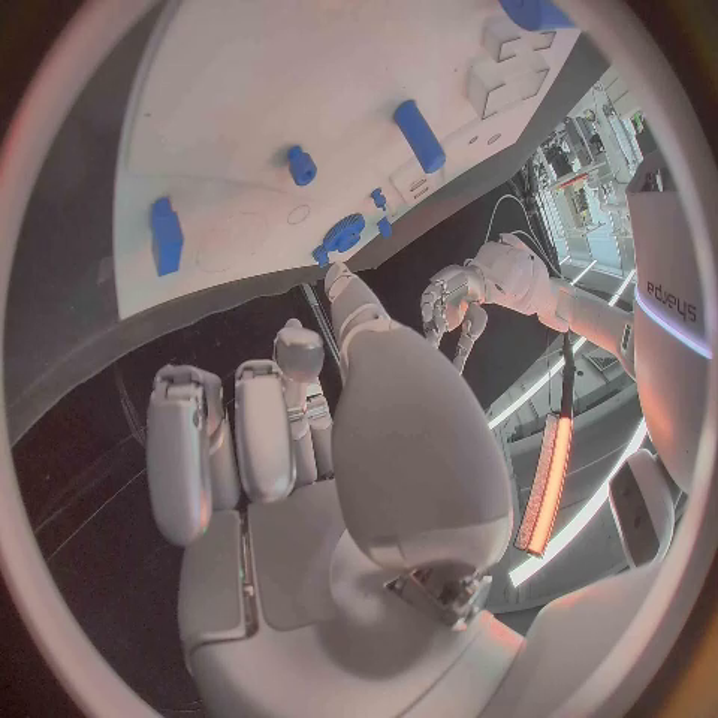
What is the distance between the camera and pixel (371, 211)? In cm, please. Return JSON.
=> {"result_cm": 26.9}
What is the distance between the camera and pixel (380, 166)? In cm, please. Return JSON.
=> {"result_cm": 16.4}
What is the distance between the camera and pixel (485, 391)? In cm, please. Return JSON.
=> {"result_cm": 130.2}
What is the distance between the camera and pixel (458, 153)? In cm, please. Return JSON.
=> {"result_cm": 18.6}
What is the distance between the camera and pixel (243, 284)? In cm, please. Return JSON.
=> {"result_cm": 22.8}
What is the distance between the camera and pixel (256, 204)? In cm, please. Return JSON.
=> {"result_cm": 12.0}
